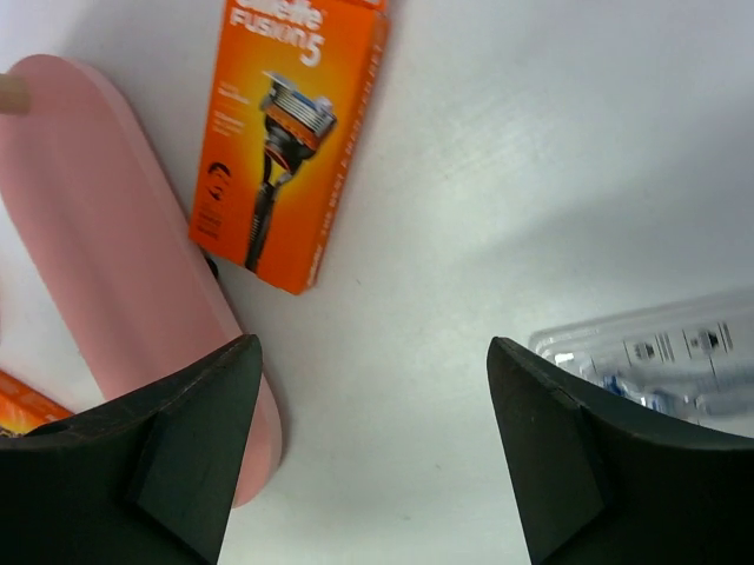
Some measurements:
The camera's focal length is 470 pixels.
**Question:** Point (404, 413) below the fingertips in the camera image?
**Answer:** yes

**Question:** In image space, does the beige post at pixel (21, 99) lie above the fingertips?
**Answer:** yes

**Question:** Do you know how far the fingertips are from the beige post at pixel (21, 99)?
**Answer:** 0.38 meters

